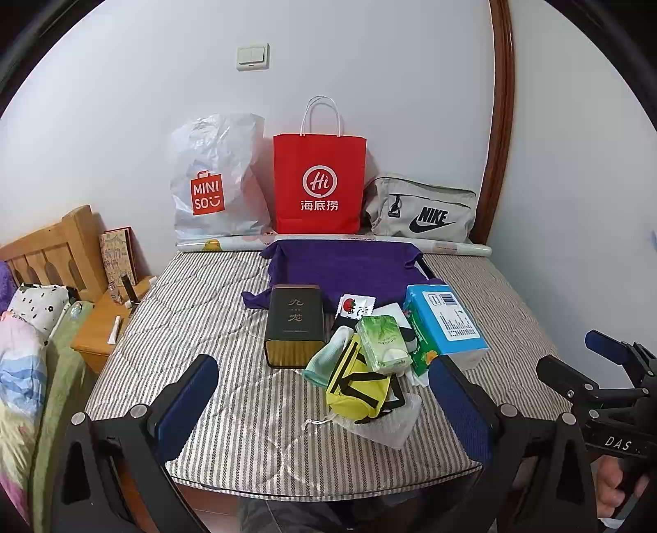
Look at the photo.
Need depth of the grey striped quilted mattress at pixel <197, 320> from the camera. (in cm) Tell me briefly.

Close to 40.8 centimetres.

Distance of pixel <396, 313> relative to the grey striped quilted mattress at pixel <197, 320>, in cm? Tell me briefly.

~33.9 centimetres

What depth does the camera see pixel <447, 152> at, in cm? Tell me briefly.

66.8 centimetres or so.

